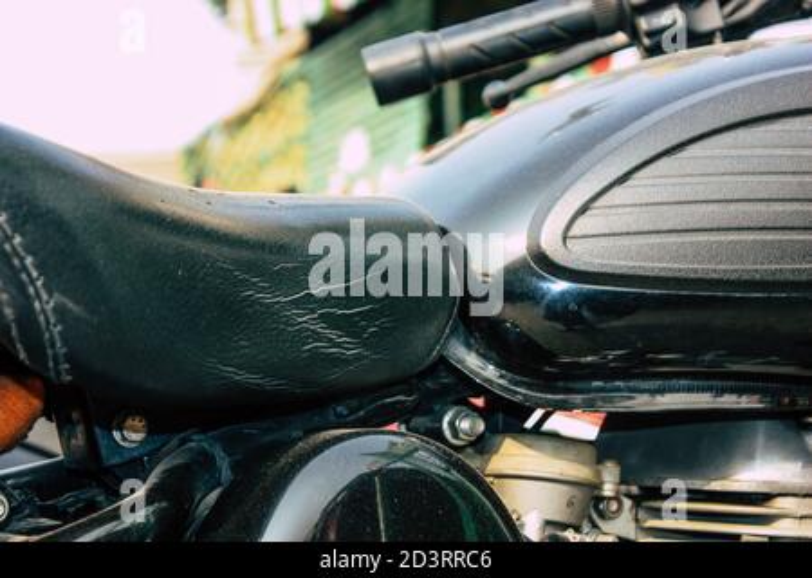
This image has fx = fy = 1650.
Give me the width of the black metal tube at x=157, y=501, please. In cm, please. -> 4.8 centimeters, roughly.
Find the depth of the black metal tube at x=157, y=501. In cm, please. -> Somewhere near 117.2 centimeters.
